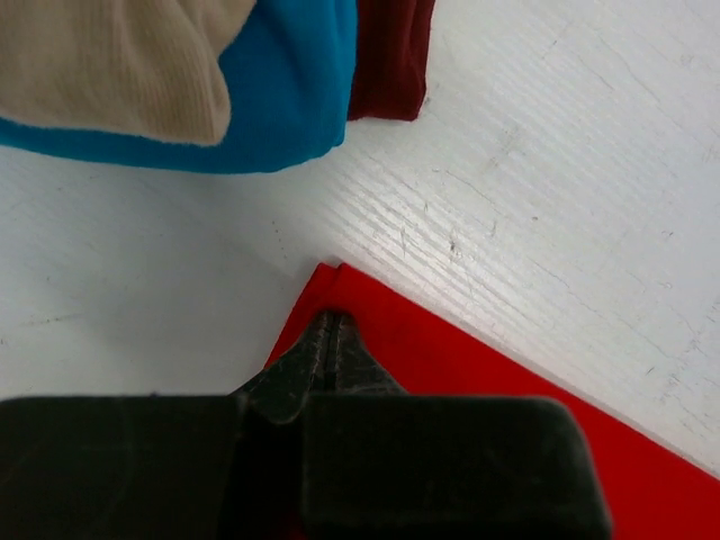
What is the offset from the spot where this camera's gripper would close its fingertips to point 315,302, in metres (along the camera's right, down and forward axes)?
(-0.007, -0.007, 0.003)

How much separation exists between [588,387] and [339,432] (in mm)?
170

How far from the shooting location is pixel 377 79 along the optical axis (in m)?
0.12

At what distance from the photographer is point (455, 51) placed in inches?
5.62

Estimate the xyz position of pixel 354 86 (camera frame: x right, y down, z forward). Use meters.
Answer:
(0.001, -0.051, 0.119)

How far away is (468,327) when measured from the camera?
0.528ft

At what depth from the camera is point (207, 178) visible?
142 millimetres

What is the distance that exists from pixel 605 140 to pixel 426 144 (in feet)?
0.21

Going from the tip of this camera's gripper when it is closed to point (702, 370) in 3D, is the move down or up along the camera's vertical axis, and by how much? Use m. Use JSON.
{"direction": "down", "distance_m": 0.022}

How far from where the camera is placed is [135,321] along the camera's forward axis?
14.7cm

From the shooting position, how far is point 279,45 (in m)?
0.09

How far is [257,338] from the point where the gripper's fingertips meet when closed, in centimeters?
2.8

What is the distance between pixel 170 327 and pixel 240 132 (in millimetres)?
80

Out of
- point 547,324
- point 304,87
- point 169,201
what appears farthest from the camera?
point 547,324

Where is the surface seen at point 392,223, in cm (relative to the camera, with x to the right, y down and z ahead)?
(1.4, -1.7, 15.1)

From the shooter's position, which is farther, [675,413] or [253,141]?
[675,413]

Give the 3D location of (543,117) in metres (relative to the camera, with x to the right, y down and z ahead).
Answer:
(0.066, -0.054, 0.150)

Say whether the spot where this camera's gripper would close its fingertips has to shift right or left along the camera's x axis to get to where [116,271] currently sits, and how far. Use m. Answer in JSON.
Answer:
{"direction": "left", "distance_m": 0.072}

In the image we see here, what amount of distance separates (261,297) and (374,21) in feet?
0.29

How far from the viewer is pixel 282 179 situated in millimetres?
144

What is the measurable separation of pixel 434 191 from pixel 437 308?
0.135ft

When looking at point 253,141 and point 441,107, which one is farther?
point 441,107

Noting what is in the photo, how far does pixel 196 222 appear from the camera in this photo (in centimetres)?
14.4

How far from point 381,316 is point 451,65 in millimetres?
87

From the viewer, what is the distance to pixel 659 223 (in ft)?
0.53

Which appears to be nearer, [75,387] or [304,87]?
[304,87]

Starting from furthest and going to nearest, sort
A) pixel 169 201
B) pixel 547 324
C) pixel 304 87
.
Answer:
pixel 547 324
pixel 169 201
pixel 304 87
